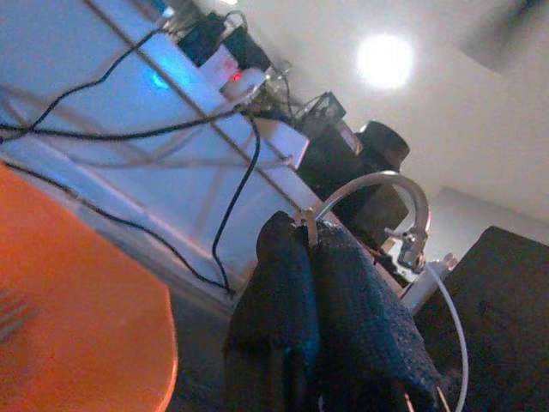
<question>I want to know how far point (158, 160) is from the camera.</question>
<answer>Around 50 cm</answer>
<question>Now find how far point (111, 250) is from point (514, 246).</question>
<answer>Around 67 cm</answer>
<question>Is the camera more than 50 cm away from point (135, 273)?</question>
<answer>No</answer>
